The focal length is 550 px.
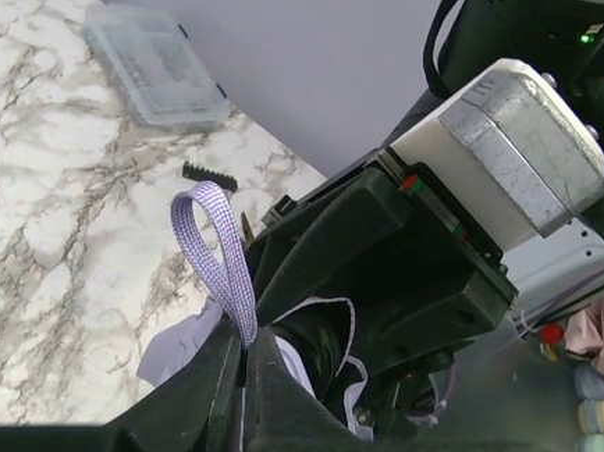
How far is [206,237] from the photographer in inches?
26.22

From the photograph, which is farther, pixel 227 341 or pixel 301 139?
pixel 301 139

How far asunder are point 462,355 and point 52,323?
0.573m

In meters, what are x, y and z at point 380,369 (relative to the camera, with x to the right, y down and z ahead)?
(0.033, 0.060, 0.226)

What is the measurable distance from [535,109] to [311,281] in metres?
0.101

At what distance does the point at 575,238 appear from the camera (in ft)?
1.684

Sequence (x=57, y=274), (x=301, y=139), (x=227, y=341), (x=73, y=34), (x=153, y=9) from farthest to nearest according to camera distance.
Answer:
(x=301, y=139), (x=153, y=9), (x=73, y=34), (x=57, y=274), (x=227, y=341)

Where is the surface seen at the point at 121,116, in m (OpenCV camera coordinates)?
(-0.235, -0.143, 0.709)

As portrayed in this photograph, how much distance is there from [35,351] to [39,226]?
14.0 centimetres

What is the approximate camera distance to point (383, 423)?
64.7 centimetres

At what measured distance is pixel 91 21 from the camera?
29.05 inches

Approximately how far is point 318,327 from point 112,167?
20.28 inches

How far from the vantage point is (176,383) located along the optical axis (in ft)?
0.312

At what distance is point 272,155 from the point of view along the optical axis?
33.06 inches

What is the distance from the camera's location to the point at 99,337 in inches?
20.32

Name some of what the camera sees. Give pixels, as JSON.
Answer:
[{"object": "cord", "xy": [213, 245]}]

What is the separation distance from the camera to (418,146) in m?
0.198

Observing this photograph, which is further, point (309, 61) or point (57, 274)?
point (309, 61)
